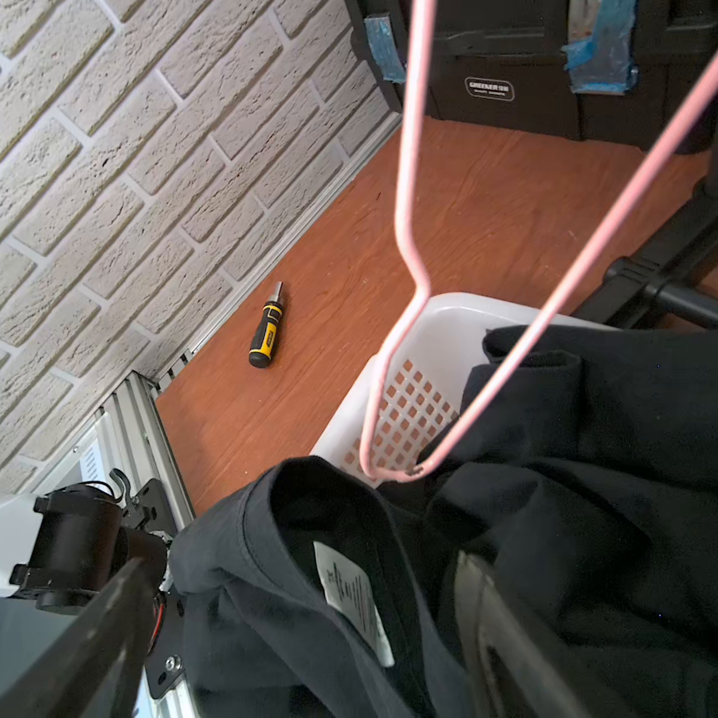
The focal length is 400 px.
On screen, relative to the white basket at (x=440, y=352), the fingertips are lower.
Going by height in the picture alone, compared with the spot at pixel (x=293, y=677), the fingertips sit higher.
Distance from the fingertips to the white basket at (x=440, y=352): 218mm.
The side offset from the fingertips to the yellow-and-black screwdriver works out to 54mm left.
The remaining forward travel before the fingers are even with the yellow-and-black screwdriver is 379mm.
